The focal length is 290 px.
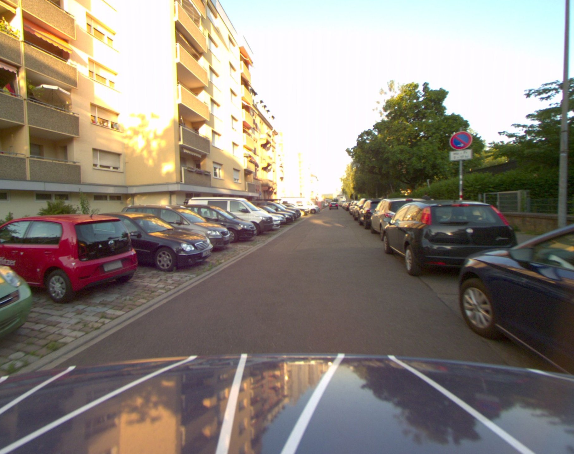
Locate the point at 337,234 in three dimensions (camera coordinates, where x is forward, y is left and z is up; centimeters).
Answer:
(1461, -229, -35)

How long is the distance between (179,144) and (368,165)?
2026 cm

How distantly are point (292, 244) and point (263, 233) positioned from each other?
471cm

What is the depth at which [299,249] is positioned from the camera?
10.7m

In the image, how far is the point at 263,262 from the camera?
27.3 feet

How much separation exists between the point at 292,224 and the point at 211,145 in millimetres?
9501

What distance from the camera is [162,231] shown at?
7.78 m

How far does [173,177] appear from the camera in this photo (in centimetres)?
1767

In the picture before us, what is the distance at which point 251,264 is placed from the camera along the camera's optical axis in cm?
829

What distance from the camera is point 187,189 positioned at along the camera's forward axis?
17.8 metres

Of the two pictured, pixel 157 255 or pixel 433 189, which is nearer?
pixel 157 255

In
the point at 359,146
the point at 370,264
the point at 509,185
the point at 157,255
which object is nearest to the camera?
the point at 157,255

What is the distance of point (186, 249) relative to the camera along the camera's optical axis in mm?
7035

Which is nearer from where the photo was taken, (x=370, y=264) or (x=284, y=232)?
(x=370, y=264)

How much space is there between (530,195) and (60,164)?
76.5 ft

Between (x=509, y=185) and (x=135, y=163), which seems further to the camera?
(x=135, y=163)

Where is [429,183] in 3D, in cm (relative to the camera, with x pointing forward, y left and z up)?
(2613, -1164, 374)

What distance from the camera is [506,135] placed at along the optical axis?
18.2 meters

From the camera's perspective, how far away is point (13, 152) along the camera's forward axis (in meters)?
11.7

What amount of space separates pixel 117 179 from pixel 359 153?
24.4 meters

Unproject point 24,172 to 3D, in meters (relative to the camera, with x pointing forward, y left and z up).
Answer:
(11.58, 12.30, 2.50)

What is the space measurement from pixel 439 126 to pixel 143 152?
2633 cm

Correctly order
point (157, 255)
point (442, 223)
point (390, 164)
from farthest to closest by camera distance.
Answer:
1. point (390, 164)
2. point (157, 255)
3. point (442, 223)
